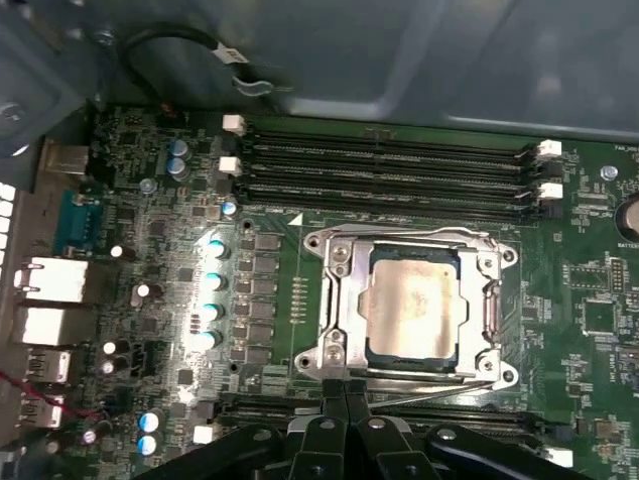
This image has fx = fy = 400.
How much distance separates the camera from the spot at <86, 166>, in millimeters? Just the number.
168

Say how far the spot at <359, 327> is from the spot at <171, 270>. Report lengths in millimeters. Just the number.
90

Give the depth of the spot at <186, 270> relative to the camera. Report lengths in millimeters. Just the number.
186

Would the spot at <28, 232> be more than 100 millimeters from the camera in this shot? Yes or no?
Yes

need distance the spot at <273, 152> to the spot at <86, 166>
Report lengths in millimeters. Just the number.
81

